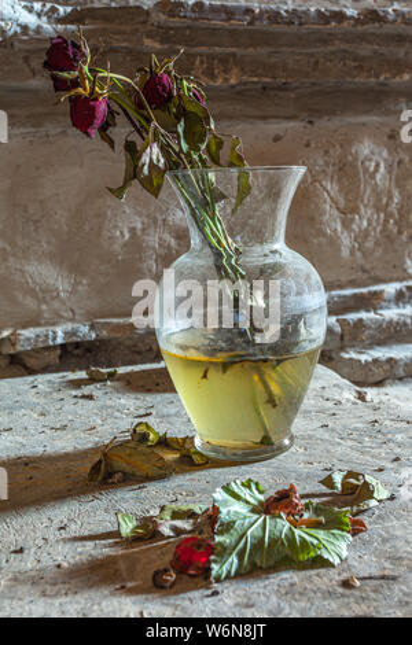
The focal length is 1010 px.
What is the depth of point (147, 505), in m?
0.721
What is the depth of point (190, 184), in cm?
75.3
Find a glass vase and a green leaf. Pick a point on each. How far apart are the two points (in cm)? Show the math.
Glass vase: at (239, 312), depth ≈ 75.5 cm
Green leaf: at (271, 534), depth ≈ 64.5 cm
Offset in the image plane ≈ 14.4 cm
Depth offset = 75.5 - 64.5 = 11.0 cm
Total distance = √(offset in the image plane² + depth offset²) = √(14.4² + 11.0²) = 18.1 cm
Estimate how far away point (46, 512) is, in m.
0.716
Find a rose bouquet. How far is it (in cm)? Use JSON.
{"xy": [154, 135], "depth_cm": 74.8}
